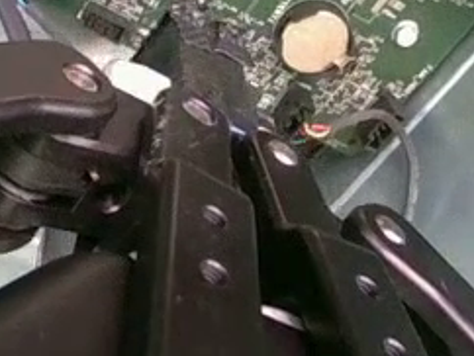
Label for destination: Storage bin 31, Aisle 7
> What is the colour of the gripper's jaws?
Black
> Camera distance of the coin battery at <314, 34>? Measure in cm.
approximately 21.9 centimeters
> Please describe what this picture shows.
The picture shows a black mechanical gripper in the foreground, reaching towards a green circuit board that carries a round battery and many small electronic components.
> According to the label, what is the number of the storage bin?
31
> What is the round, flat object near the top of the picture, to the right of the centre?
A coin cell battery
